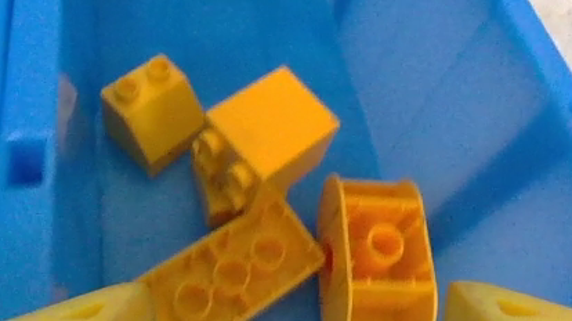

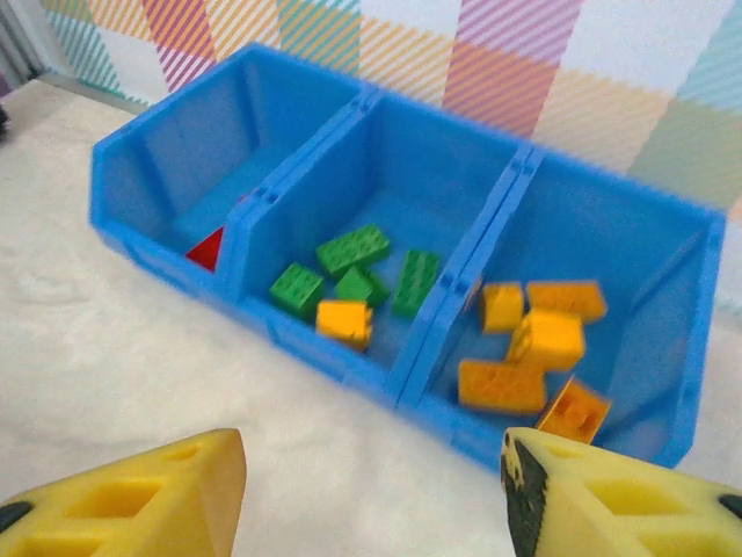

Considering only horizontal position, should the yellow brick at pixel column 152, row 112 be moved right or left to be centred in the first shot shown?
Right.
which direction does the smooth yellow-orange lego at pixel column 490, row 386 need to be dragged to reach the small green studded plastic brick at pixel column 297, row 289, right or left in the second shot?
Left.
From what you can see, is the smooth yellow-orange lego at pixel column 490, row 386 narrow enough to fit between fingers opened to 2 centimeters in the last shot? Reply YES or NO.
NO.
